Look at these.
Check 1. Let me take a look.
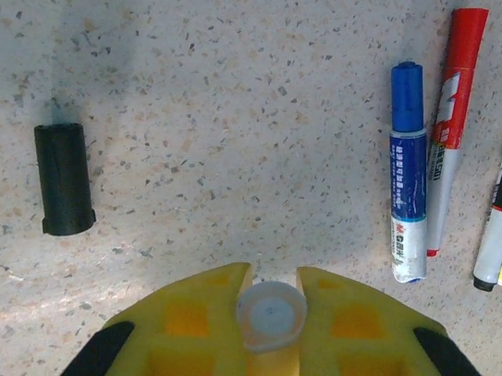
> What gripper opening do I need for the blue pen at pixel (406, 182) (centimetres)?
1.8 cm.
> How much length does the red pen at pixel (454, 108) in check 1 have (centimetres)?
14.3 cm.
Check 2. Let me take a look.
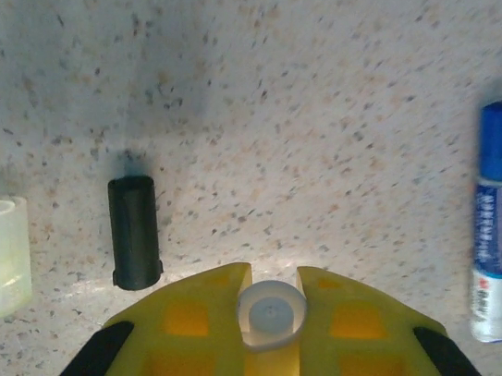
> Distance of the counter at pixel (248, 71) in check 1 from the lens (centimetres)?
15.3 cm.
